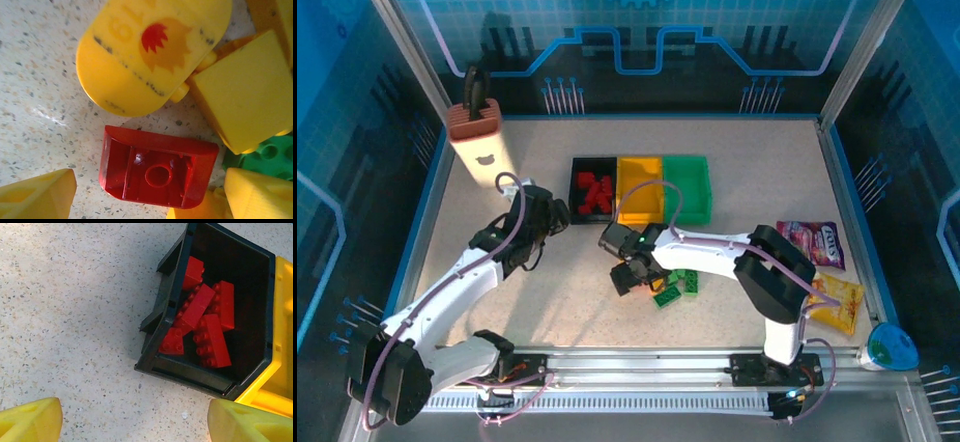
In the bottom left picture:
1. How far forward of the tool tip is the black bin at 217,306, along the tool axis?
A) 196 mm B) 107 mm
A
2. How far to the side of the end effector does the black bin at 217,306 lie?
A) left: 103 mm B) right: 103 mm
B
